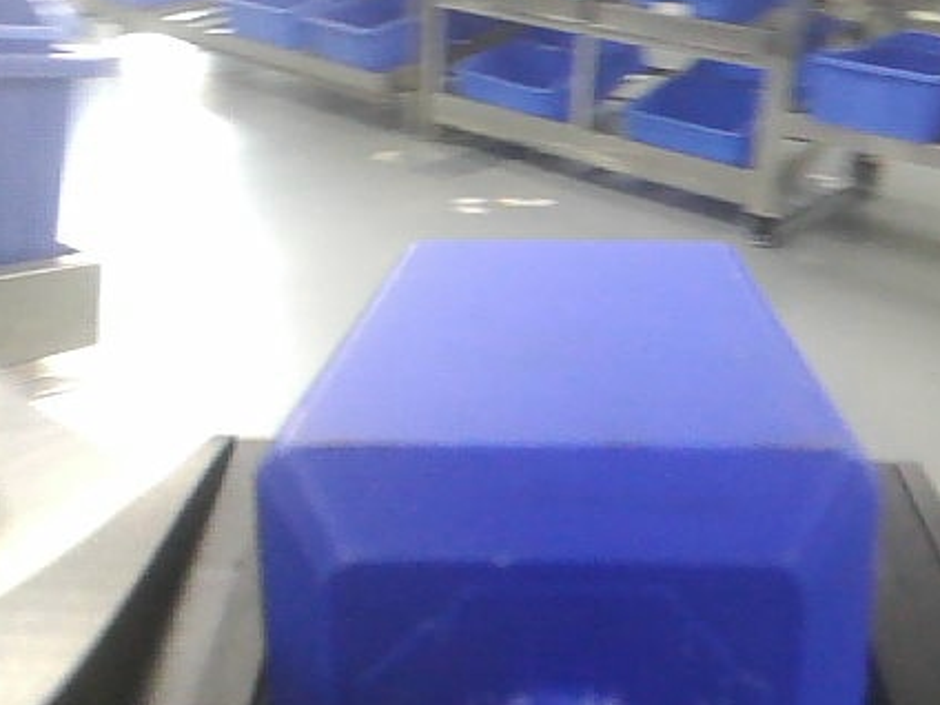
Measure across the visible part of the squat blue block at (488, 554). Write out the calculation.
Physical span ≈ 4.6 cm
Edges: (260, 554), (876, 554)
Span in pixels = 876 − 260 = 616 px
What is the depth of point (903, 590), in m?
0.093
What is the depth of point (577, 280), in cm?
11.9
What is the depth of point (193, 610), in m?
0.091
